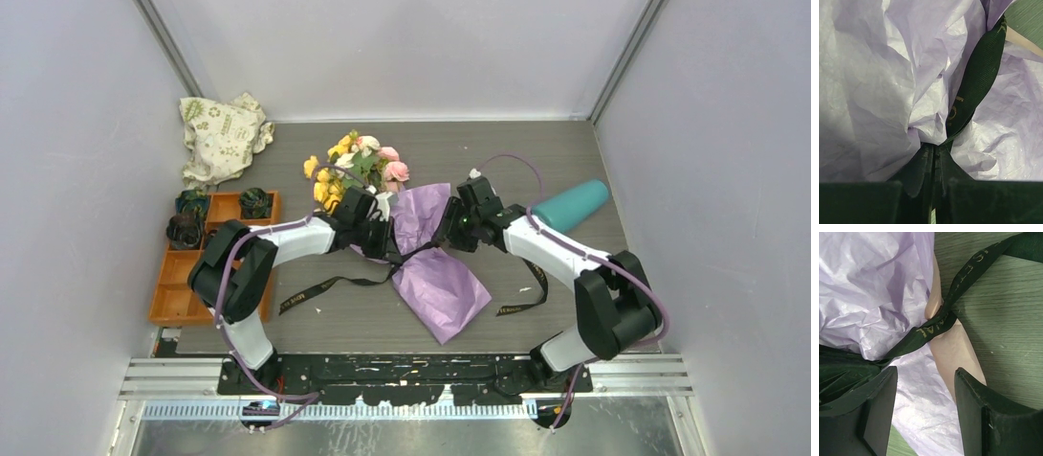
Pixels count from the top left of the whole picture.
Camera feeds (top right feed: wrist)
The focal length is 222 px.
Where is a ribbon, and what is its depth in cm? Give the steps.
Location: (975, 77)
Edges: (963, 75), (991, 86)
Apparent span = sqrt((991 - 963)^2 + (86 - 75)^2) = 30 px
Physical span: about 2.1 cm
Distance from the camera = focal length * physical span / apparent span = 222 * 2.1 / 30 = 15.5 cm
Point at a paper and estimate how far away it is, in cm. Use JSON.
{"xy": [821, 87], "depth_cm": 12.2}
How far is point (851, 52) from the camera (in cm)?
12.5
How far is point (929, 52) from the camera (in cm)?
14.1
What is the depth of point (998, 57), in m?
0.15
